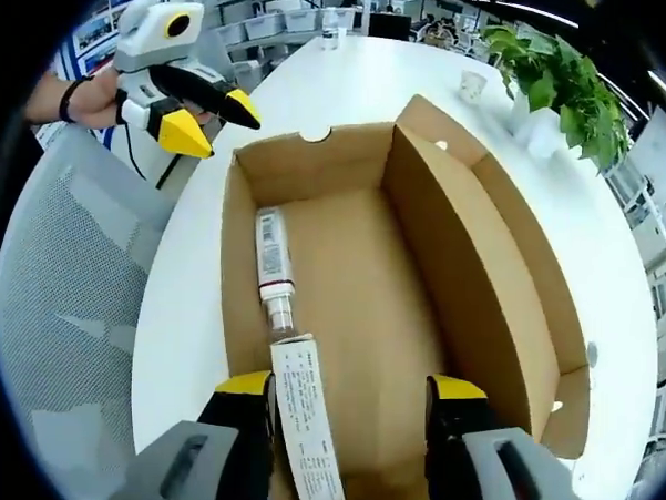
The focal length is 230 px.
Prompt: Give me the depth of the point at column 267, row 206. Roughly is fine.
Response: 249 millimetres

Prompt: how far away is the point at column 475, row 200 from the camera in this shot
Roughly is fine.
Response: 195 millimetres

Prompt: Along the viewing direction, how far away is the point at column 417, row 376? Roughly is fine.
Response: 168 millimetres

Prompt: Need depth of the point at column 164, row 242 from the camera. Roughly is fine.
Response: 244 millimetres

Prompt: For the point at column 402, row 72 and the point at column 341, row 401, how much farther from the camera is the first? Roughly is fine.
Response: 358 millimetres

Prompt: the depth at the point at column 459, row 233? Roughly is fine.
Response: 143 millimetres

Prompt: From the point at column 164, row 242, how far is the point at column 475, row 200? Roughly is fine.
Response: 359 millimetres

